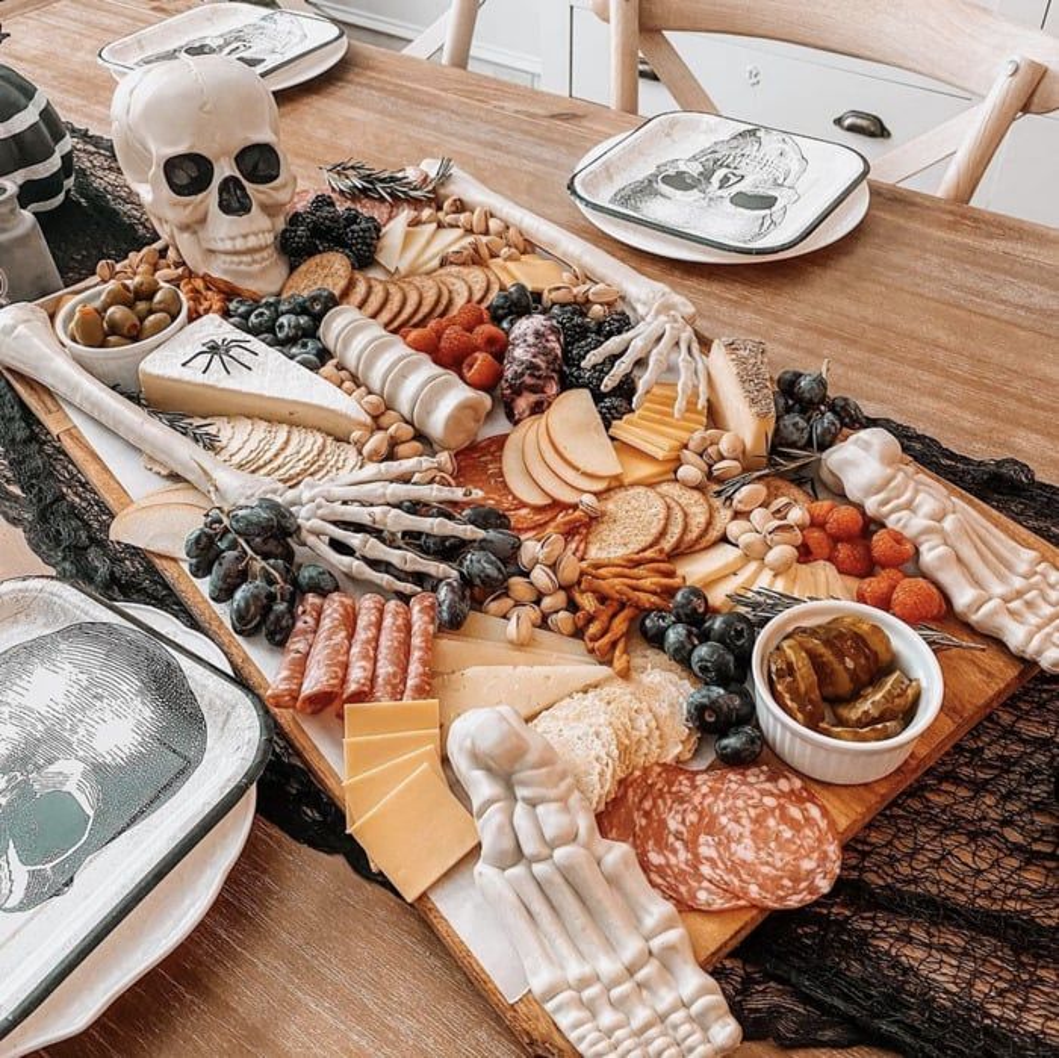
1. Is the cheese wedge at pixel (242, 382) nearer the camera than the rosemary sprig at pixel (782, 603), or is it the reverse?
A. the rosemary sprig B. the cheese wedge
A. the rosemary sprig
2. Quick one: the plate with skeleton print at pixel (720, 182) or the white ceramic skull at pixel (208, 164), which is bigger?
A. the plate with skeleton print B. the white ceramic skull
A. the plate with skeleton print
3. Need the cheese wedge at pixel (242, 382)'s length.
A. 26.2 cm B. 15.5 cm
B. 15.5 cm
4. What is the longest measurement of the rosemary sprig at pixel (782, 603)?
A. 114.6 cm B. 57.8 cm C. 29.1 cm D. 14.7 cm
D. 14.7 cm
